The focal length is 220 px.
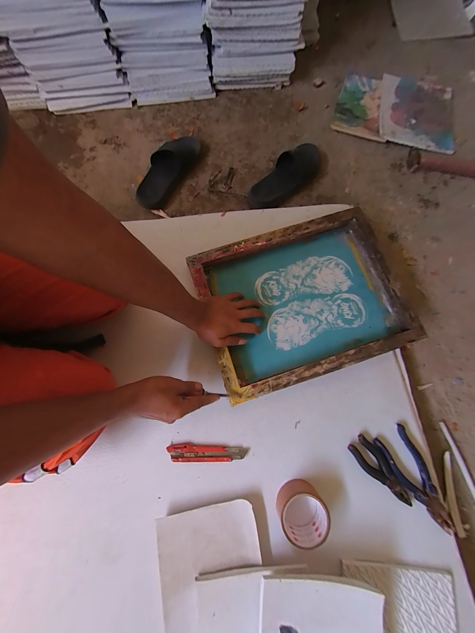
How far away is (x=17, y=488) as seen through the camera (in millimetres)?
433

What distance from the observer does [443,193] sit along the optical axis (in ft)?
2.196

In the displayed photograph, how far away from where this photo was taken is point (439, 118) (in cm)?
71.4

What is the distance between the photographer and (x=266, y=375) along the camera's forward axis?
0.505 m

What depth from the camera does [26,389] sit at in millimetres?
326

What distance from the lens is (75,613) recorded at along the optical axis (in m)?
0.394

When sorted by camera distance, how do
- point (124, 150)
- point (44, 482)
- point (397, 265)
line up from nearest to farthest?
point (44, 482)
point (397, 265)
point (124, 150)

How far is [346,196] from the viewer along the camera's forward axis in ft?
2.239

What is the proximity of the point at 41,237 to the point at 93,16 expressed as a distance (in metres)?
0.831

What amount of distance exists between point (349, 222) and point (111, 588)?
2.965ft

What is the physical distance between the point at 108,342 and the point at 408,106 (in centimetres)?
112.6

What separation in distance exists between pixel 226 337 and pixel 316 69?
0.984 meters

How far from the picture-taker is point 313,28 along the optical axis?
2.520 ft

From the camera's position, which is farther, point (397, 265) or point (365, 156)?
point (365, 156)

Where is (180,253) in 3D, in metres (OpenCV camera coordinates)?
(-0.146, -0.164, 0.572)

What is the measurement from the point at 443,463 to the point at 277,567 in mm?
426

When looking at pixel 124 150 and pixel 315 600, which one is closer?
pixel 315 600

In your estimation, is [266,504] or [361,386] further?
[361,386]

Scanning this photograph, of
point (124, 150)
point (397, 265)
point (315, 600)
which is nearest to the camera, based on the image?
point (315, 600)

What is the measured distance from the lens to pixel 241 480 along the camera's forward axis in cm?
44.5

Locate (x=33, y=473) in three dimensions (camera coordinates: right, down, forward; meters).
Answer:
(-0.330, 0.254, 0.359)

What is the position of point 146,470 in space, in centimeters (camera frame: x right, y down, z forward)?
(-18.6, 31.5, 45.2)

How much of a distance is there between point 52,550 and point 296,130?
1.244 m
